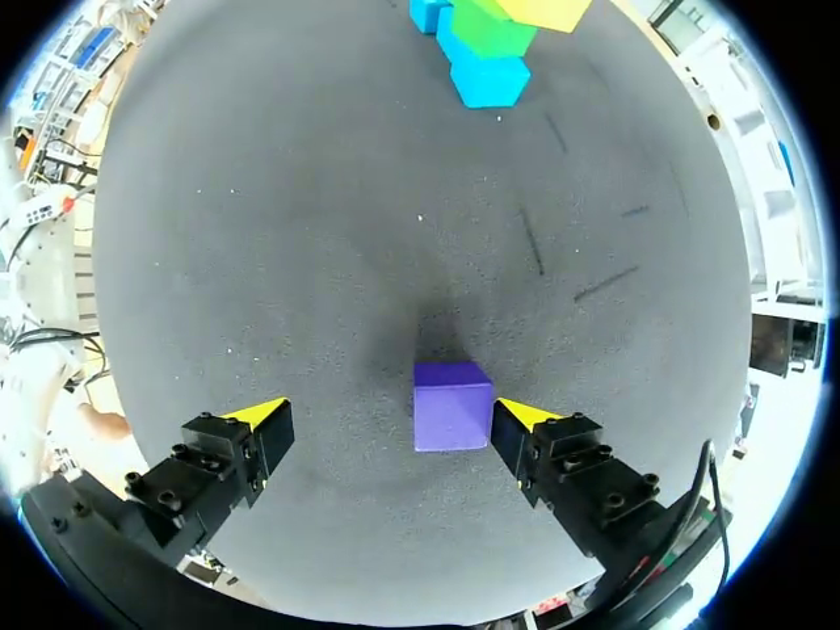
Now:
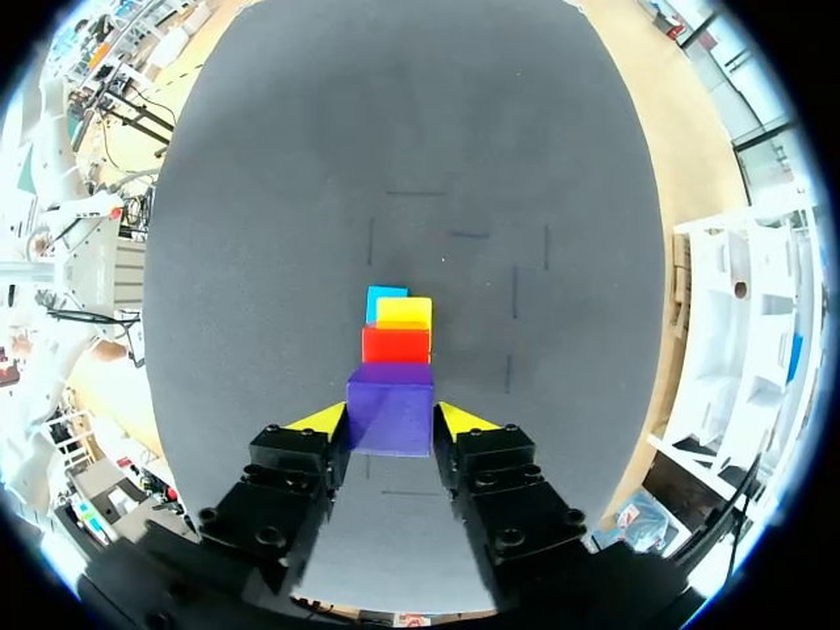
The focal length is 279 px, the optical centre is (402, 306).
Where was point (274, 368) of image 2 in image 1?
[285, 132]
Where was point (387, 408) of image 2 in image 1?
moved
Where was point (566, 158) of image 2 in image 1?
out of view
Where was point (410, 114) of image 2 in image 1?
out of view
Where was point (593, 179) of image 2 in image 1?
out of view
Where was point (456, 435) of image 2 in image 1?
on the gripper
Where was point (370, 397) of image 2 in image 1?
moved
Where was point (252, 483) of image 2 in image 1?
on the gripper
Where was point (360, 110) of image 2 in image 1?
out of view
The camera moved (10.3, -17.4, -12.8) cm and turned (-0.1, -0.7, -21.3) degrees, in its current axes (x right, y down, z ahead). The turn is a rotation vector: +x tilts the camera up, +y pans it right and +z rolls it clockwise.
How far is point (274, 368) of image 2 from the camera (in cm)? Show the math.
Match in image 1: (285, 132)
Lens distortion: too large to triangulate
Depth by eye: about 25.0 cm
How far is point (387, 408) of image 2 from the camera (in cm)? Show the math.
Match in image 1: it moved, so can't triangulate
Depth by eye: about 10.2 cm
